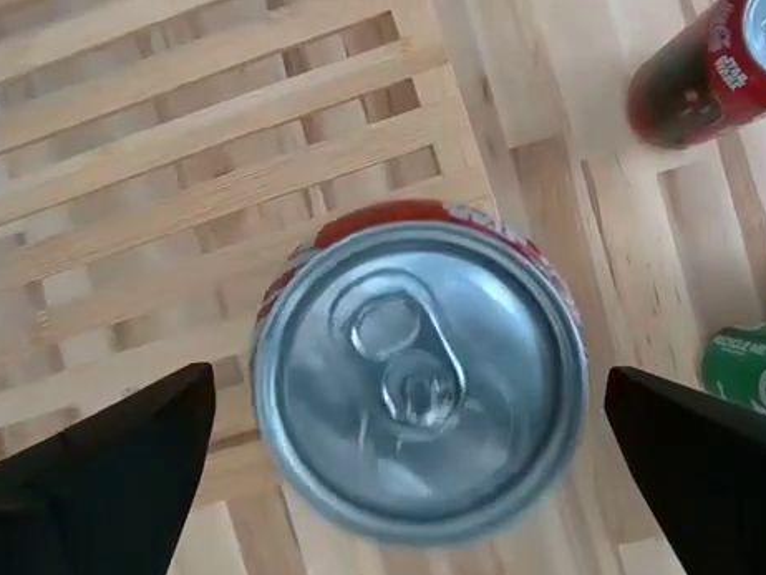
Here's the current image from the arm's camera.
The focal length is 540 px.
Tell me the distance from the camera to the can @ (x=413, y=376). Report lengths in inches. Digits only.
3.4
